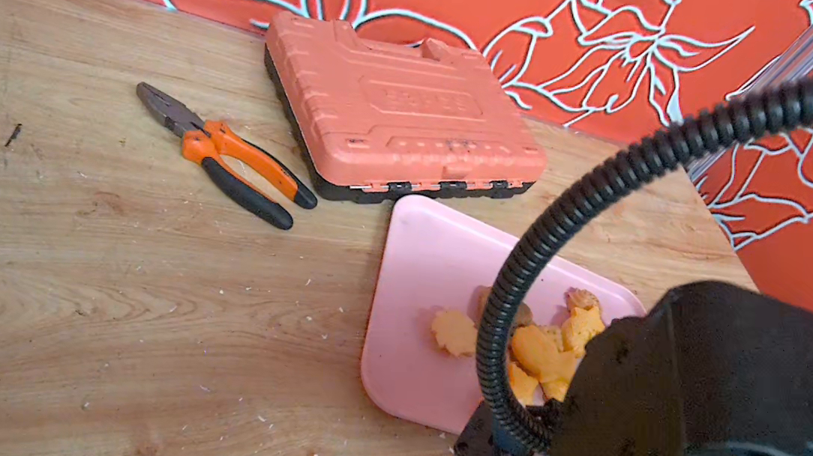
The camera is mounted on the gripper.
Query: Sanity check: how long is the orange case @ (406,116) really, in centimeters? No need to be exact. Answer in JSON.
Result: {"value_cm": 26}
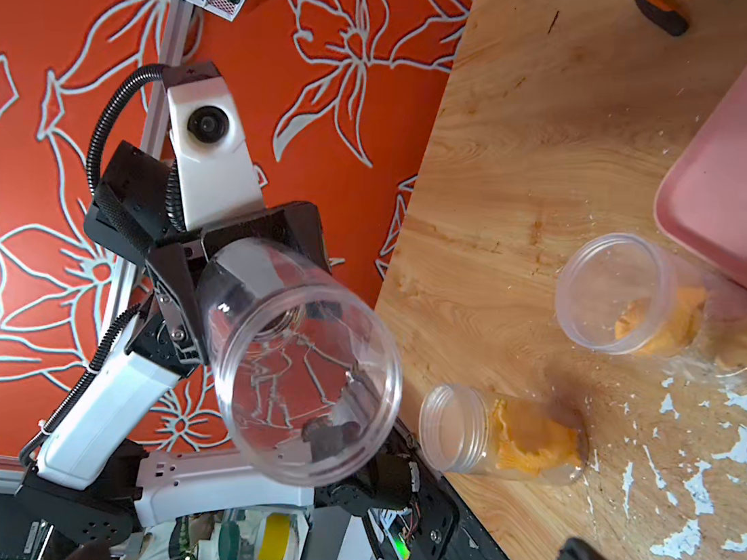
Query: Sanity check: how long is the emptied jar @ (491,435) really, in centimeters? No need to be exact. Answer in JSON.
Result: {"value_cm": 14}
